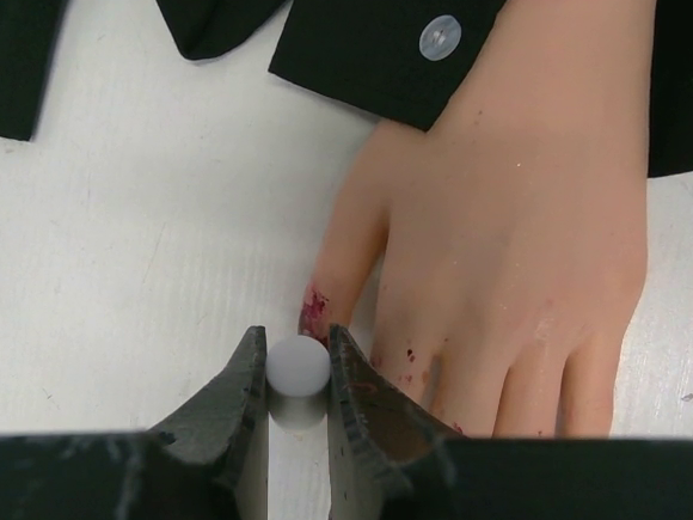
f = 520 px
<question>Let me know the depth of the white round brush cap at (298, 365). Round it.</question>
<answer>around 0.11 metres</answer>
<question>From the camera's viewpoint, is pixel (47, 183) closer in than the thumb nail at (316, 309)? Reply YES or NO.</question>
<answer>NO</answer>
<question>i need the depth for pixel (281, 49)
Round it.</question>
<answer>around 0.16 metres</answer>
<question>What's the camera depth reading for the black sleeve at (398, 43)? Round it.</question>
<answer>around 0.15 metres</answer>
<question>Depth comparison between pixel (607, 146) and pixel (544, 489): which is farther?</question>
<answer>pixel (607, 146)</answer>
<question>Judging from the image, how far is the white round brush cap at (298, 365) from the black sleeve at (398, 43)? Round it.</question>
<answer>around 0.09 metres</answer>
